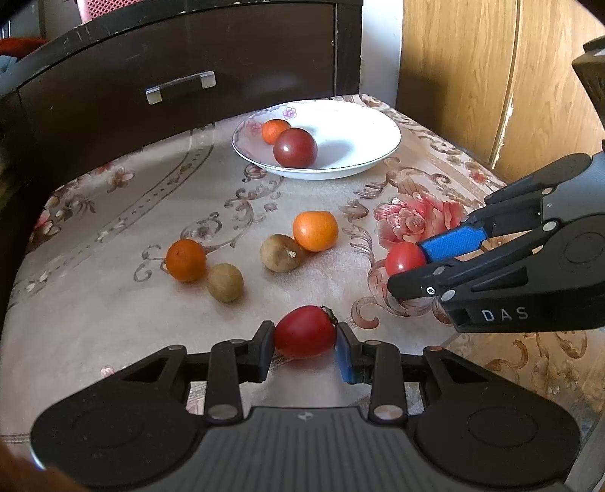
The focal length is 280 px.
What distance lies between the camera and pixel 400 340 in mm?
164

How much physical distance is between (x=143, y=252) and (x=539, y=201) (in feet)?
0.951

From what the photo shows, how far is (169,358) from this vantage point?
0.278 feet

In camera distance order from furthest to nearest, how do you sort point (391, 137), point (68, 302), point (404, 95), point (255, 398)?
point (404, 95) → point (391, 137) → point (68, 302) → point (255, 398)

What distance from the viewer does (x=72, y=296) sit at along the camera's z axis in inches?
7.30

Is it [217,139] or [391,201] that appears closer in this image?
[391,201]

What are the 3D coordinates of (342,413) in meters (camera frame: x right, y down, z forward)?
(0.009, 0.036, 0.060)

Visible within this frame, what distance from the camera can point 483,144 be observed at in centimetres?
61.6

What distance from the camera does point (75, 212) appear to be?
0.261m

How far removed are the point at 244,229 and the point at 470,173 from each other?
261 mm

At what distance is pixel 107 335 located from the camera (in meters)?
0.165

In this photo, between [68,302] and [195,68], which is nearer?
[68,302]

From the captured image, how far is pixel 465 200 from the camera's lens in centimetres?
24.6

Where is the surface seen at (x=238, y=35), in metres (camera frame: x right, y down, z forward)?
(-0.086, -0.294, 0.269)

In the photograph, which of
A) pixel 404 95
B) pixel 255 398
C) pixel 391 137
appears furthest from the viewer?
pixel 404 95

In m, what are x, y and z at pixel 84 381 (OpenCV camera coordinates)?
(-0.155, 0.084, 0.139)

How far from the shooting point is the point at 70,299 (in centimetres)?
18.2

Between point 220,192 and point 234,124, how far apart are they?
0.458 feet

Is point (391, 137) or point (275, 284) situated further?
point (391, 137)

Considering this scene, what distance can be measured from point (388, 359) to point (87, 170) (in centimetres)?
42.3

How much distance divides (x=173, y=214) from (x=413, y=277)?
22.1 centimetres

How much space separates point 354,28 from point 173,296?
0.433m

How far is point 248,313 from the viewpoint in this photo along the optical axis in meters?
0.181
